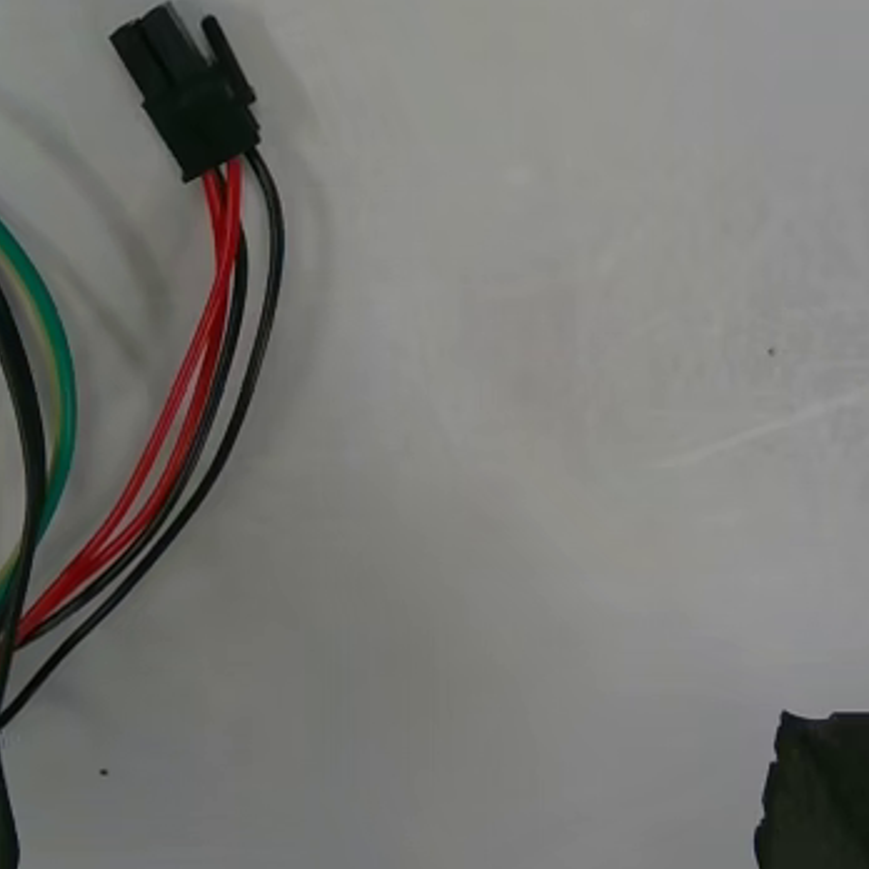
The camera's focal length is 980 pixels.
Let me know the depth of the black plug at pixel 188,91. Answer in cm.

about 16.4 cm

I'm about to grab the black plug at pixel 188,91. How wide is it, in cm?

about 1.8 cm

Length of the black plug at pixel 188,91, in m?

about 0.027 m

